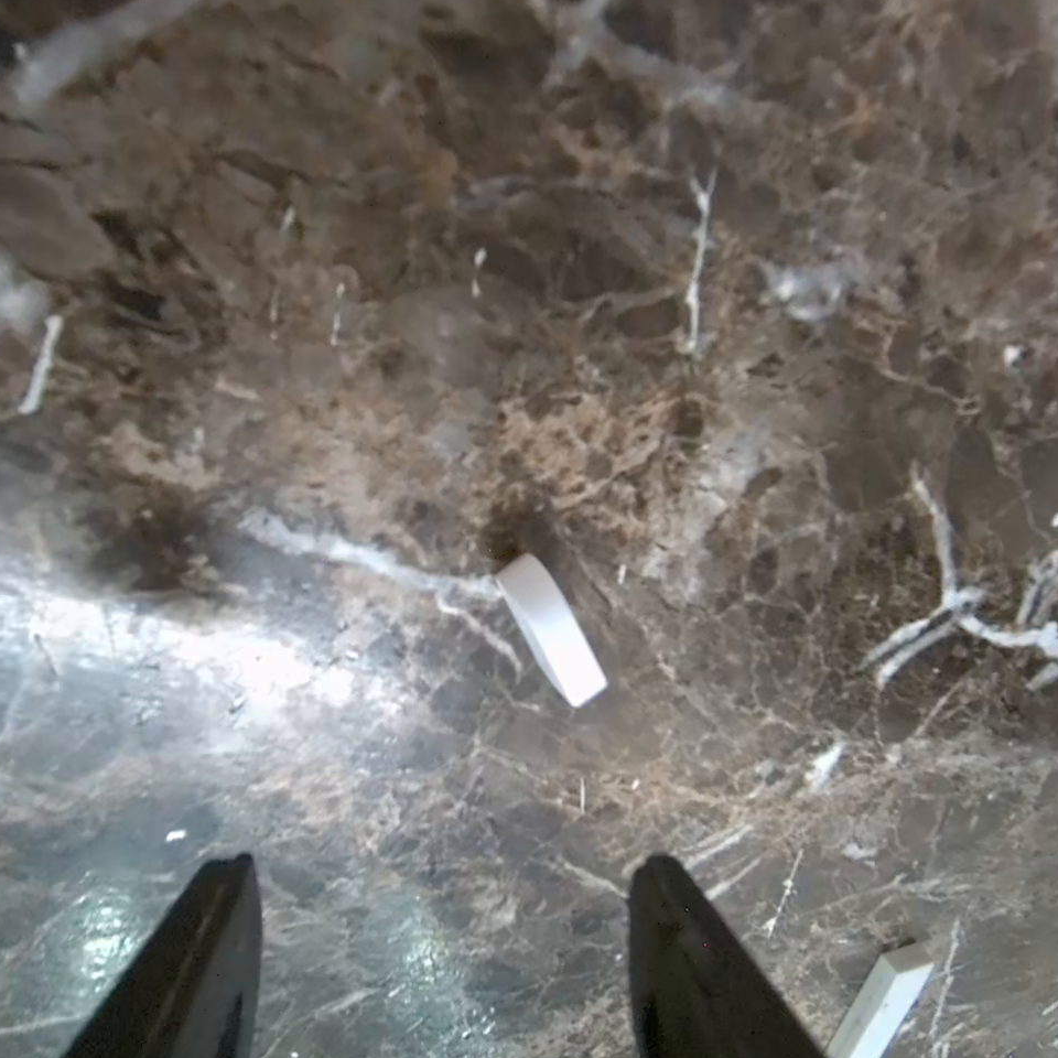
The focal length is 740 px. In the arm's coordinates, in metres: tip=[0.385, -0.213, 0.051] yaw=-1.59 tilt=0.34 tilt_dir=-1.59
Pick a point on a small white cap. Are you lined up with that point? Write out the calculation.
Small white cap: pixel (538, 605)
Spot straight below the gripper: (361, 689)
Error right in the image ≈ 0.026 m
Error up in the image ≈ 0.019 m
Image right, in the arm's axes = (cos(yaw), sin(yaw)) = (cos(-1.59), sin(-1.59)) = (-0.019, -1.000)
Image up, in the arm's axes = (-sin(yaw), cos(yaw)) = (1.000, -0.019)
Move = error right × image right + error up × image up = 0.026 × (-0.019, -1.000) + 0.019 × (1.000, -0.019) = (0.019, -0.026) m
Target = tip + move = (0.385, -0.213) + (0.019, -0.026) = (0.404, -0.239) m
Distance to move = √(0.019² + (-0.026)²) = 0.032 m
Lined up (within 0.02 m)? 0.032 ≥ 0.02, so no
